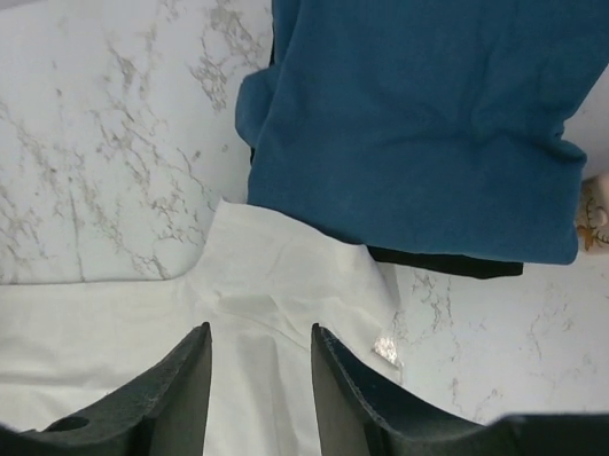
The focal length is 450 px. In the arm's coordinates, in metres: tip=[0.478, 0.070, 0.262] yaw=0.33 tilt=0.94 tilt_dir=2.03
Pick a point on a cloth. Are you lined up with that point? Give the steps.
Cloth: at (401, 123)
Where the gripper would land if lowered straight down: (309, 317)
Error right in the image: about 0.069 m
Error up in the image: about 0.134 m
Image right, in the arm's axes = (cos(yaw), sin(yaw)) = (cos(0.33), sin(0.33)) = (0.946, 0.324)
Image up, in the arm's axes = (-sin(yaw), cos(yaw)) = (-0.324, 0.946)
Move = error right * image right + error up * image up = 0.069 * (0.946, 0.324) + 0.134 * (-0.324, 0.946) = (0.022, 0.149) m
Goal = tip + move = (0.478, 0.070) + (0.022, 0.149) = (0.500, 0.219) m
Distance to move = sqrt(0.022^2 + 0.149^2) = 0.151 m
Lined up (within 0.02 m)? 0.151 >= 0.02, so no
